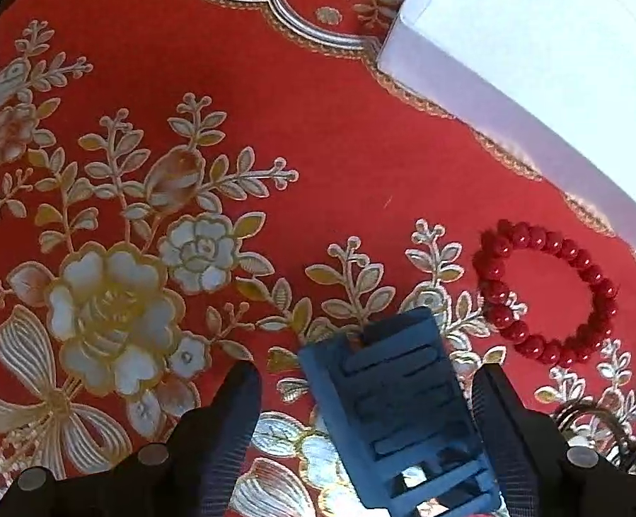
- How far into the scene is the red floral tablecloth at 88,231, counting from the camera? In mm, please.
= 142
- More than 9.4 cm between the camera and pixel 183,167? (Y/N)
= Y
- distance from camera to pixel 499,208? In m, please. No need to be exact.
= 0.17
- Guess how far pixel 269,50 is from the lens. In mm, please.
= 168
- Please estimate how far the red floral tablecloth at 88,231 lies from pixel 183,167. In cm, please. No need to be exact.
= 4
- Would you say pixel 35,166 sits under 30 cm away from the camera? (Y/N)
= Y
